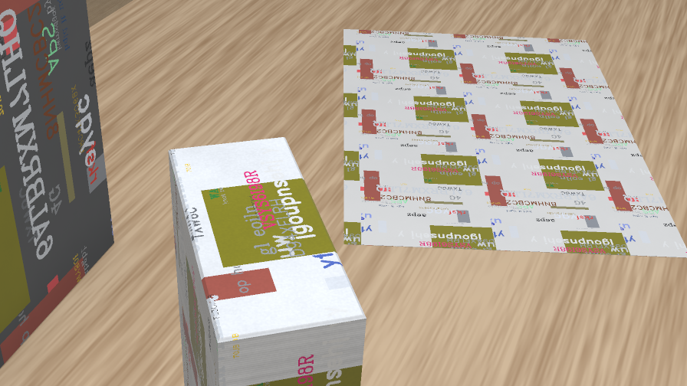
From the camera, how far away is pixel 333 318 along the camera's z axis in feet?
0.756

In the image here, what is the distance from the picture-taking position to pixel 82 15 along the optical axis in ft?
1.502

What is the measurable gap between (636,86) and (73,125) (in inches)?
18.09

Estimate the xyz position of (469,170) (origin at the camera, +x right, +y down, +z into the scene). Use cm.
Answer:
(8.5, -1.5, 62.9)

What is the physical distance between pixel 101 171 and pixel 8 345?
0.106 meters

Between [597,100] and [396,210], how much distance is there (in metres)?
0.224

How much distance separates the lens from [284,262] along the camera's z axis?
0.247 metres

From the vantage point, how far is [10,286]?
0.452m

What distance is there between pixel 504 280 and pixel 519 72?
0.264m

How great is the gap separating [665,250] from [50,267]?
358 mm

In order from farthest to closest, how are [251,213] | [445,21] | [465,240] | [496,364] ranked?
[445,21]
[465,240]
[496,364]
[251,213]

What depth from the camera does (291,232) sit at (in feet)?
0.846

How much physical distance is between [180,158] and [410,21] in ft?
1.844

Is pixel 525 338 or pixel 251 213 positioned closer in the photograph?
pixel 251 213

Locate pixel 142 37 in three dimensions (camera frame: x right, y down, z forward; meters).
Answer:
(-0.165, -0.129, 0.767)

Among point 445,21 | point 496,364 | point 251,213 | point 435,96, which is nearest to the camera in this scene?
point 251,213

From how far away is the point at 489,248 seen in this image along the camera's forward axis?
560 mm

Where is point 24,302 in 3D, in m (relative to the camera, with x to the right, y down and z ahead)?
(-0.160, 0.055, 0.468)

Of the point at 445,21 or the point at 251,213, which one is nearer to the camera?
the point at 251,213

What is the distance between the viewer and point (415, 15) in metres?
0.829

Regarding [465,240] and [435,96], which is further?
[435,96]

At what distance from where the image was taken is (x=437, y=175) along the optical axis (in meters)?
0.621

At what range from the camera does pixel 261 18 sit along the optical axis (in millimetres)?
808
